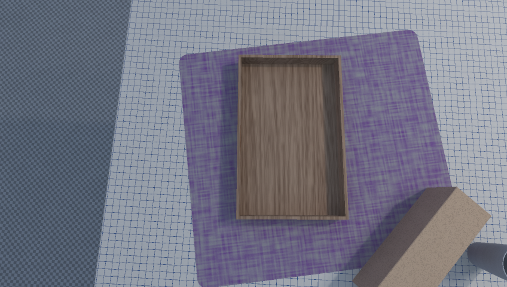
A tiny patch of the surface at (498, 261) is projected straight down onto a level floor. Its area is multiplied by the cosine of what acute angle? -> 86 deg
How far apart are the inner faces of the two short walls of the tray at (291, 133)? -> 249 mm
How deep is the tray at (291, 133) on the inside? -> 25 mm
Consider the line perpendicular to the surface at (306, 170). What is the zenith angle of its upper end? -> 0 deg
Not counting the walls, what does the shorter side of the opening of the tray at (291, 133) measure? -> 156 mm
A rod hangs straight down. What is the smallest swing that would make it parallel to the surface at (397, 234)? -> 0 deg
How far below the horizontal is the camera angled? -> 80 deg
